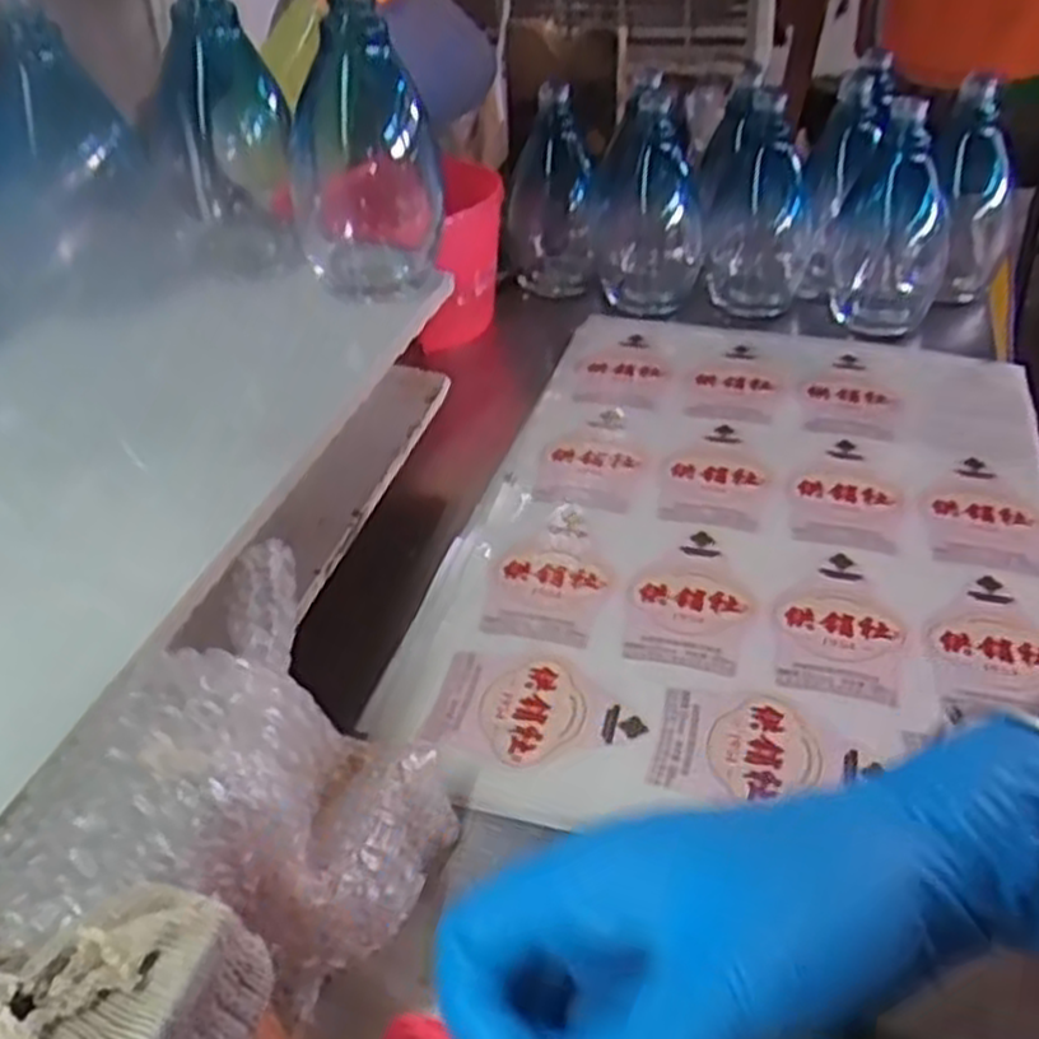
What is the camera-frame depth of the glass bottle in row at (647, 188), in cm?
69.4
